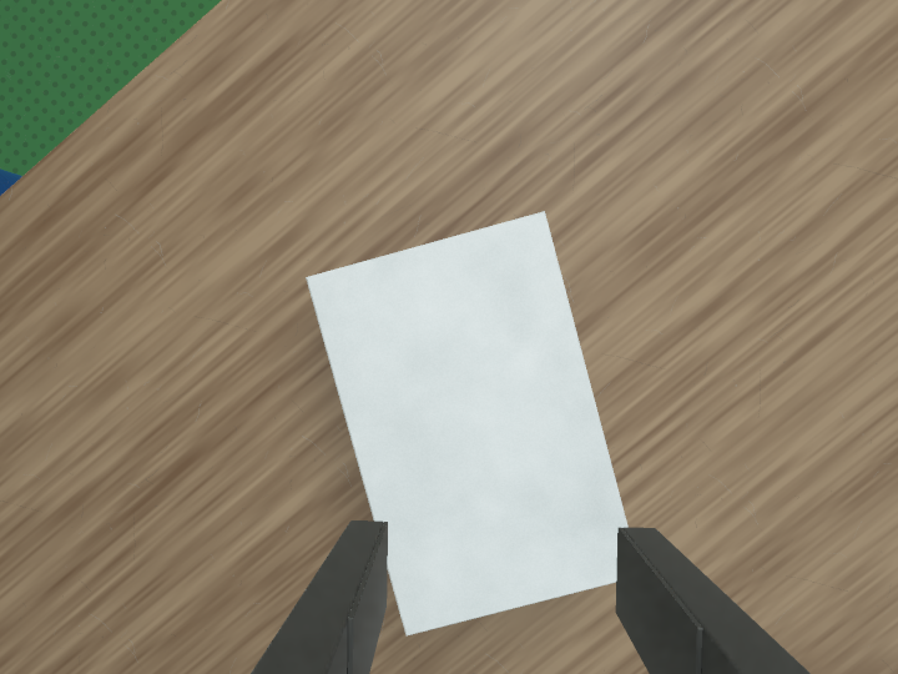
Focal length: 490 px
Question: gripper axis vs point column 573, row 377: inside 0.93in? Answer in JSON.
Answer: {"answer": false}

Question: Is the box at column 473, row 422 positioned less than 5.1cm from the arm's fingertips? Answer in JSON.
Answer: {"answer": false}

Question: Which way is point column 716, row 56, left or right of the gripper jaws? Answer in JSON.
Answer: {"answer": "right"}

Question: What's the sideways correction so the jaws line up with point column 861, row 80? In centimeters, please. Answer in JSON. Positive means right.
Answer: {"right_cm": 19.6}

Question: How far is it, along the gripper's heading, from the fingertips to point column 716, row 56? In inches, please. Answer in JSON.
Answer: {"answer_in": 6.1}

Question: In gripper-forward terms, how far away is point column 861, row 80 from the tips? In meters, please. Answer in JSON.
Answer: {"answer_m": 0.154}

